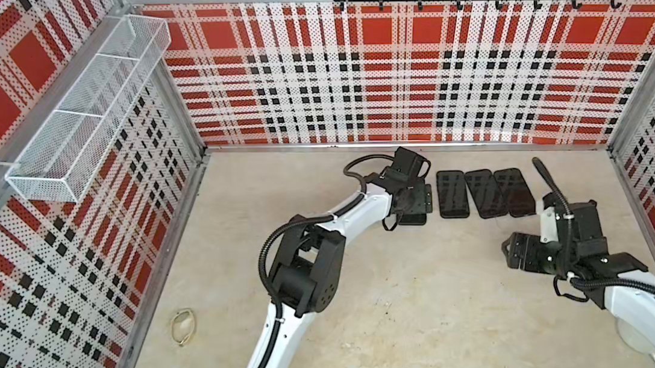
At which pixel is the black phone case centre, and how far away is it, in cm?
(452, 184), 113.1 cm
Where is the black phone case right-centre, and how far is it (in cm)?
(484, 188), 112.1 cm
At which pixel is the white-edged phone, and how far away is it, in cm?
(514, 189), 115.7 cm
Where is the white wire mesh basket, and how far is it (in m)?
(58, 163), 0.693 m
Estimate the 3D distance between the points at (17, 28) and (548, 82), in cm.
107.6
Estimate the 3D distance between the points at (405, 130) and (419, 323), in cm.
57.1
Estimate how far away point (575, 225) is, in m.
0.675
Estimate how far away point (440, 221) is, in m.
1.077
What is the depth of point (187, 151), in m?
1.229
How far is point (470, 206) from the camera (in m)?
1.100
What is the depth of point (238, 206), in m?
1.119
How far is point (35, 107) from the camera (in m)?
0.706
